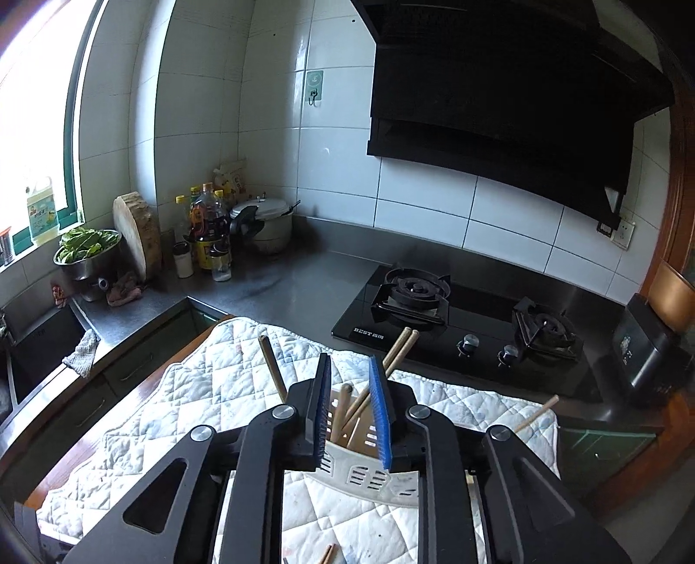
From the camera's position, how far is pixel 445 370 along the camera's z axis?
53.8 cm

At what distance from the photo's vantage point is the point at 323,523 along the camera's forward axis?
0.814ft

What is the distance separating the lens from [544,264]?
0.773 meters

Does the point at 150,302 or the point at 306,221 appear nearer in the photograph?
the point at 150,302

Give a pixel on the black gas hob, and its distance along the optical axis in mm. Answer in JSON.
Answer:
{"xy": [469, 321], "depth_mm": 703}

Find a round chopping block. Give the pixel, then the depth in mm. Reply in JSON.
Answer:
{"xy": [137, 234], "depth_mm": 586}

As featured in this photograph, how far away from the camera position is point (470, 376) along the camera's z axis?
0.524 m

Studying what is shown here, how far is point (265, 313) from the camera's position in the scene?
67.3 centimetres

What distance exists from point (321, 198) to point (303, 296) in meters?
0.452

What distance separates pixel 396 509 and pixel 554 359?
0.598 meters

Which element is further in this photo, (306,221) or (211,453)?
(306,221)

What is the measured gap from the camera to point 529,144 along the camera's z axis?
1.820 ft

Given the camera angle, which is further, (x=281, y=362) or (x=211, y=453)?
(x=281, y=362)

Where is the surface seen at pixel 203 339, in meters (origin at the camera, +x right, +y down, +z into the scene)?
(-0.323, 0.098, 0.537)

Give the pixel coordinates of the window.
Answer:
[39, 130]

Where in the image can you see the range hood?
[500,87]

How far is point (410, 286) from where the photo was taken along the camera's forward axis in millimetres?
760

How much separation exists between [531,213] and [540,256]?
0.520 feet

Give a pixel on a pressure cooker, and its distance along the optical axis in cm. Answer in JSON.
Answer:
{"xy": [265, 226], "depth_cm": 89.0}

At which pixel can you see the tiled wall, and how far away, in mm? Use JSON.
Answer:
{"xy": [269, 143], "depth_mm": 958}

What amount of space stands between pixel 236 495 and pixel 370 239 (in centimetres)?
97.0

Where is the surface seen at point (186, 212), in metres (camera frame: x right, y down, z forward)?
(-0.608, -0.314, 0.850)

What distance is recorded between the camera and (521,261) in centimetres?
80.8
